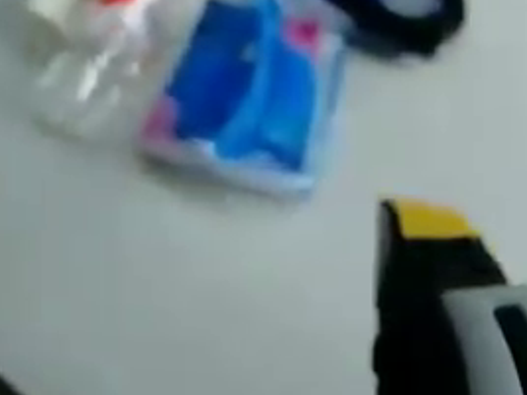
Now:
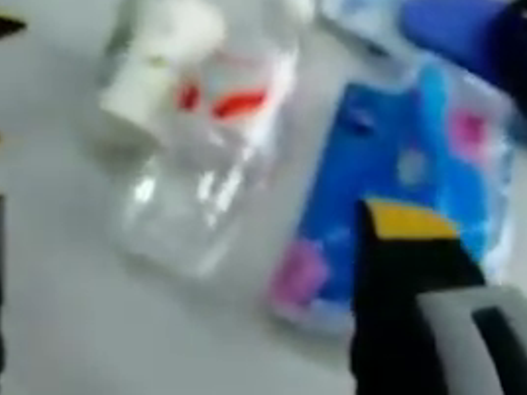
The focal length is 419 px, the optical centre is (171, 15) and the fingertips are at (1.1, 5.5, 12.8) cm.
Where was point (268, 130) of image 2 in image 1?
[140, 22]
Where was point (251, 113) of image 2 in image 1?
[123, 5]
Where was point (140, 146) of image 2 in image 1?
[49, 37]
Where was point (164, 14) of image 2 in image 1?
out of view
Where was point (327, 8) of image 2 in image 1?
out of view
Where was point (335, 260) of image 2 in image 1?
[188, 109]
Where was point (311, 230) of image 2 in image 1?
[171, 92]
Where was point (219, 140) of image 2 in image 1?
[103, 26]
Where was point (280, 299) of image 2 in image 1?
[145, 135]
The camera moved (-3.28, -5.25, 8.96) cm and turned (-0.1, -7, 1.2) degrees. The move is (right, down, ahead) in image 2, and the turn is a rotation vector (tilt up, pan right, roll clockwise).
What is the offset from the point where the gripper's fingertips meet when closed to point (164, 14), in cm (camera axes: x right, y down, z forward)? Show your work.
In image 1: out of view, so can't triangulate
Depth ≈ 23.3 cm
Right of the camera = (x − centre x) × depth ÷ focal length = (164 − 171) × 23.3 ÷ 419 = -0.4 cm
Down from the camera = (y − centre y) × depth ÷ focal length = (14 − 15) × 23.3 ÷ 419 = -0.1 cm
From the fingertips = (right, down, depth) − fingertips = (-0.4, -0.1, 23.3) − (1.1, 5.5, 12.8) = (-1.5, -5.6, 10.5) cm
Between the fingers? no
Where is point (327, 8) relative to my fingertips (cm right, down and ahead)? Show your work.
In image 1: out of view, so can't triangulate
Depth ≈ 26.4 cm
Right of the camera ≈ 10.3 cm
Down from the camera ≈ -0.5 cm
From the fingertips = (right, down, depth) − fingertips = (10.3, -0.5, 26.4) − (1.1, 5.5, 12.8) = (9.2, -6.0, 13.6) cm
Between the fingers? no
